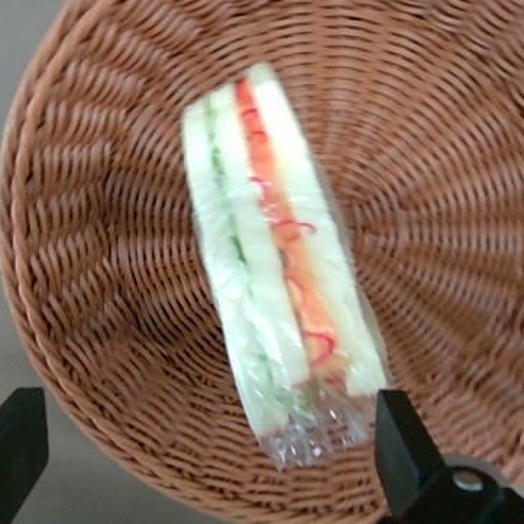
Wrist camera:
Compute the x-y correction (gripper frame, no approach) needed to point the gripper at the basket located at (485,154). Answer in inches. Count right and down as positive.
(4.8, -2.5)

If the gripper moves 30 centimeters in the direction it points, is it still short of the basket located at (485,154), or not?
no

